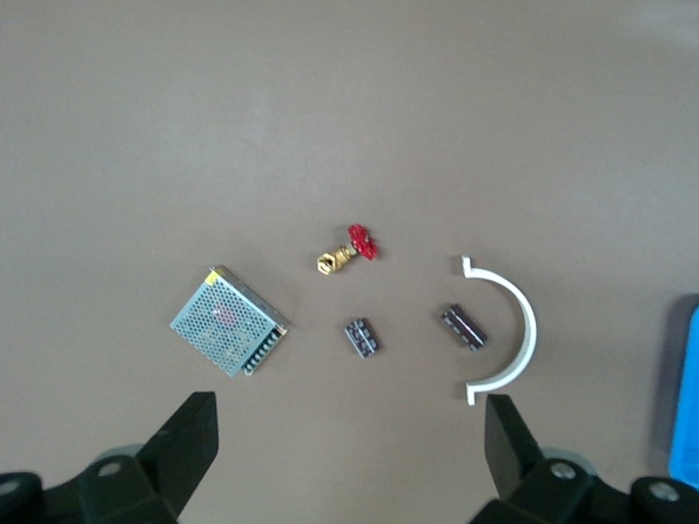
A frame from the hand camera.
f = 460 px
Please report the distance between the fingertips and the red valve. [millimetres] 417
